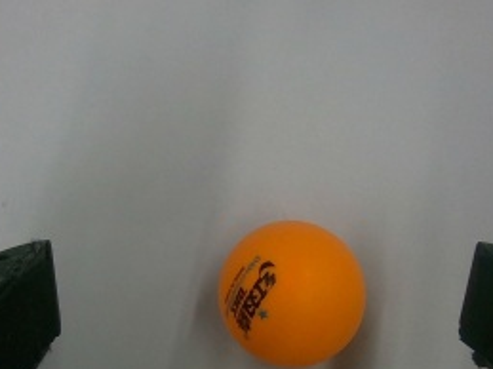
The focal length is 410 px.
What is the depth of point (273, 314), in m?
0.10
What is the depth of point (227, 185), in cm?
15.3
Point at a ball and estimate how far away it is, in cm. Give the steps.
Position in the image: (294, 291)
Edges: (217, 293), (364, 293)
Size in pixels = 364 − 217 = 147 px
Real size ≈ 4.0 cm
Depth = focal length × real size / size in pixels = 410 × 4.0 / 147 = 11.2 cm
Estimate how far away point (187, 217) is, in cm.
15.3
